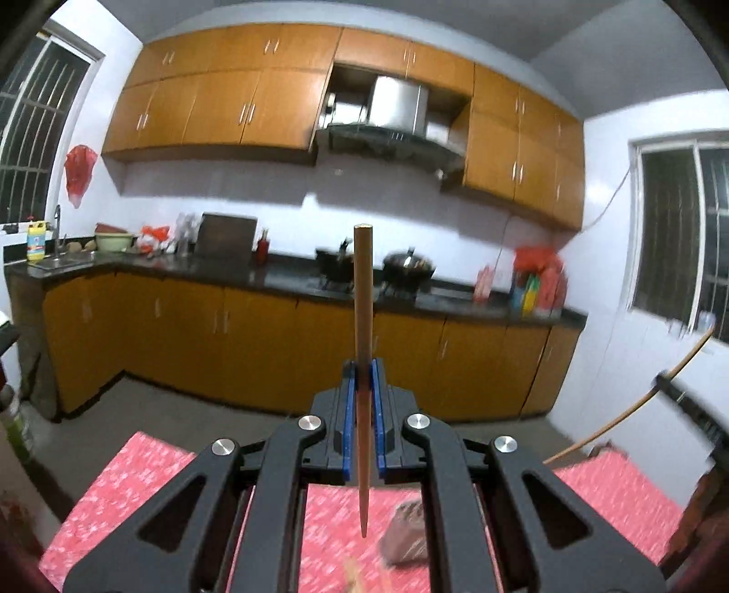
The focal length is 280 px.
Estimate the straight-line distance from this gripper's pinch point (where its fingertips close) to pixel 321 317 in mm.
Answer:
1223

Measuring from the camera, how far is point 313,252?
1821 mm

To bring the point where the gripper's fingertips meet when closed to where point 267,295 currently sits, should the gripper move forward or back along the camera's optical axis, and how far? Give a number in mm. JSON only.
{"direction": "forward", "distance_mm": 1151}

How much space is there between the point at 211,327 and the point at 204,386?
0.37m

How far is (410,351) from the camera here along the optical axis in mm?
1432

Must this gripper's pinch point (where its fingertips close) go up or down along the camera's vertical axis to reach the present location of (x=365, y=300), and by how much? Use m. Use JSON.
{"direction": "up", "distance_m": 0.033}

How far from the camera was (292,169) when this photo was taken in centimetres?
170.6

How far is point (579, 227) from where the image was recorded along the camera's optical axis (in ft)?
5.42

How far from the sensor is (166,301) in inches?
47.95

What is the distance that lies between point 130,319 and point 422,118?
2102 mm

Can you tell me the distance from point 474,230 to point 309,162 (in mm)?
1253

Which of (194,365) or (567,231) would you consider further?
(567,231)

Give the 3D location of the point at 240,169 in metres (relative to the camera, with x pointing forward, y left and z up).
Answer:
(1.657, 0.841, 0.864)

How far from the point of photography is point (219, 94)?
1196mm

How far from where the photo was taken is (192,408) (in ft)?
4.18

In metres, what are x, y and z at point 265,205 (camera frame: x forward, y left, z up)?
(1.726, 0.654, 0.607)

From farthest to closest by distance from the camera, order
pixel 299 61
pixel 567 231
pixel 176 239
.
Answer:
1. pixel 567 231
2. pixel 176 239
3. pixel 299 61

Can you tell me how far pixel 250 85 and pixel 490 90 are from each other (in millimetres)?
1534

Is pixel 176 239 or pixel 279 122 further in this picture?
pixel 176 239

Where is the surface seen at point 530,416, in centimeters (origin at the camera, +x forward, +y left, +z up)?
(175.8, -128.9, -93.1)

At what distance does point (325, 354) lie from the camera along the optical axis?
4.521 feet

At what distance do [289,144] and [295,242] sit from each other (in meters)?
0.66

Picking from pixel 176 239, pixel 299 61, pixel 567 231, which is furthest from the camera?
pixel 567 231

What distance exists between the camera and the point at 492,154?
1.47m

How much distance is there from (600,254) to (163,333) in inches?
112.15

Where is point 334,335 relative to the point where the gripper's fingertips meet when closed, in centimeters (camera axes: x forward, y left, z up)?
(123.1, 14.4, -15.6)
